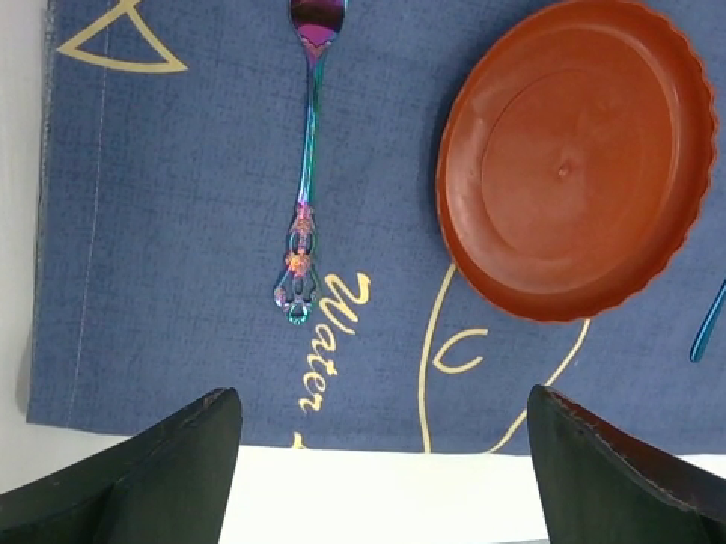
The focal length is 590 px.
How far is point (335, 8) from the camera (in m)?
0.265
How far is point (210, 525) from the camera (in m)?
0.125
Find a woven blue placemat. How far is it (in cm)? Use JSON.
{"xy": [175, 77], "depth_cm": 25.7}
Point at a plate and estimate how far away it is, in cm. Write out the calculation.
Pixel: (576, 158)
Opposite edges: (496, 304), (656, 12)
Apparent span = √((656 − 496)² + (304 − 12)²) = 333 px
Actual span ≈ 17.3 cm
Depth = focal length × actual span / apparent span = 590 × 17.3 / 333 = 30.7 cm
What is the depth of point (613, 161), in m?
0.342
